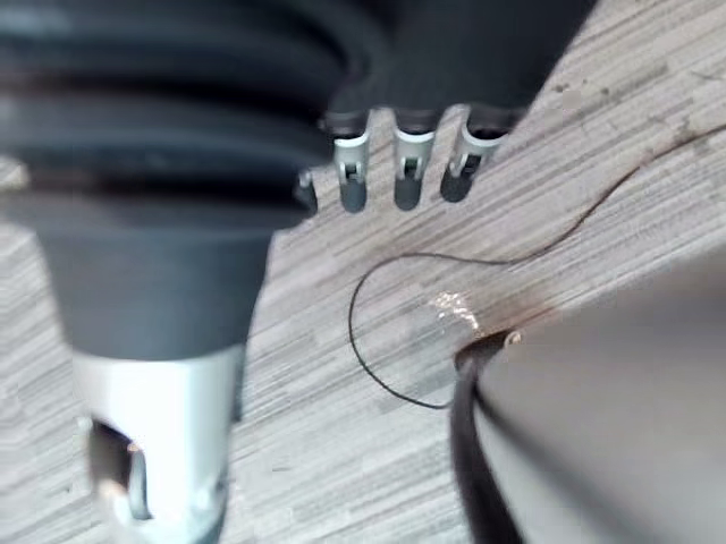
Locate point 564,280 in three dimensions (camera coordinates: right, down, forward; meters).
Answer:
(0.349, -0.008, 0.567)

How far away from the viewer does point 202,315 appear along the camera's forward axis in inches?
5.23

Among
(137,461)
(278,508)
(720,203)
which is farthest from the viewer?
(278,508)

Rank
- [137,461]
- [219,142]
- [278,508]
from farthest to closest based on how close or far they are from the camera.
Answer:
1. [278,508]
2. [137,461]
3. [219,142]

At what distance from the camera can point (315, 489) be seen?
25.77 inches

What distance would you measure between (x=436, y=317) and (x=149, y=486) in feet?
1.638

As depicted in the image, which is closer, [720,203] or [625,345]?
[625,345]

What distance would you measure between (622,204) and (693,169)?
115 millimetres

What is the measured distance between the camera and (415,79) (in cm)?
6.1

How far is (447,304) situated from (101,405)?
527 mm

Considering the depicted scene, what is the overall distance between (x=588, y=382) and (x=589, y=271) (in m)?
0.597

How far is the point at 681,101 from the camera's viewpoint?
0.527m

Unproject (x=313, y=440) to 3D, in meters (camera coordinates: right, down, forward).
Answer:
(-0.075, 0.297, 0.656)

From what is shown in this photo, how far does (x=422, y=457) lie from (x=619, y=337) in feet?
2.009

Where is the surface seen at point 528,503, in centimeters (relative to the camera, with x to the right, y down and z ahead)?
(3.2, 4.0, 6.2)

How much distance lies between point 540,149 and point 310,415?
623 mm

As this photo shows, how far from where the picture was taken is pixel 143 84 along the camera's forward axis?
0.060m

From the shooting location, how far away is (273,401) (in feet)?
2.195

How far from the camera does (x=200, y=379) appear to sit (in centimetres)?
14.9

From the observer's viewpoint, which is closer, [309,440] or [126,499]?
[126,499]

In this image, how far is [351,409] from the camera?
2.092ft

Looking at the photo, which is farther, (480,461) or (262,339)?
(262,339)

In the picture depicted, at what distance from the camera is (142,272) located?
11.6cm
